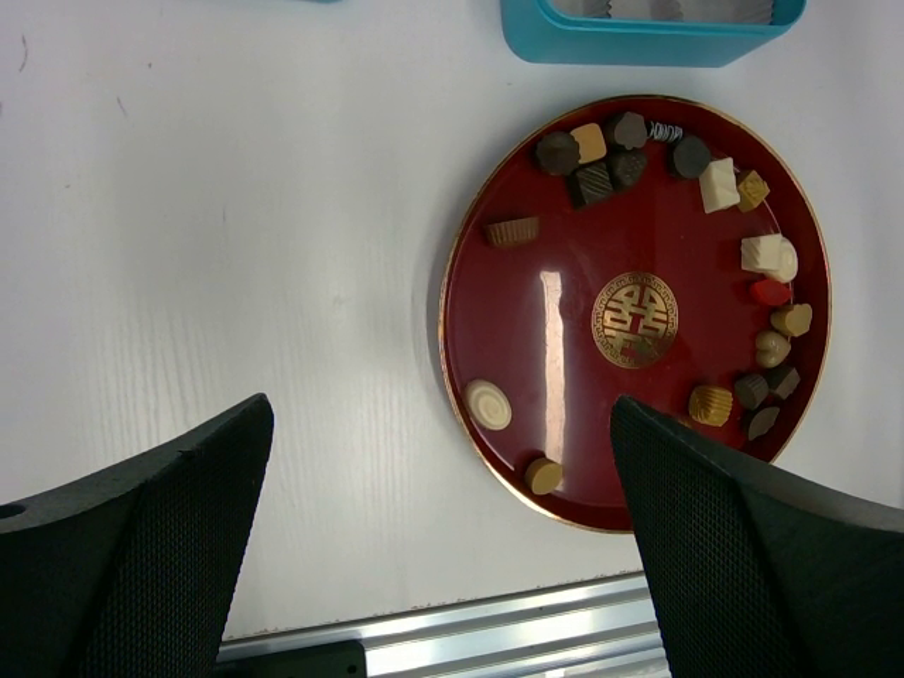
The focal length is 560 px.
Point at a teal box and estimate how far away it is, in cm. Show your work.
Position in the image: (643, 40)
Edge pixels: (503, 33), (781, 33)
Span in the image = 781 - 503 = 278 px
True span: about 17.8 cm
Depth = focal length * true span / span in the image = 560 * 17.8 / 278 = 35.9 cm
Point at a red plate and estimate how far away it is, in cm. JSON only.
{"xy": [524, 353], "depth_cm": 38.1}
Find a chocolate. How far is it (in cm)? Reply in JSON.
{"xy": [589, 181], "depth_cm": 36.5}
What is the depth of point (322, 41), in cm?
33.5
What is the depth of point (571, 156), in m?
0.357
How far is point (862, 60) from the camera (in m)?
0.426
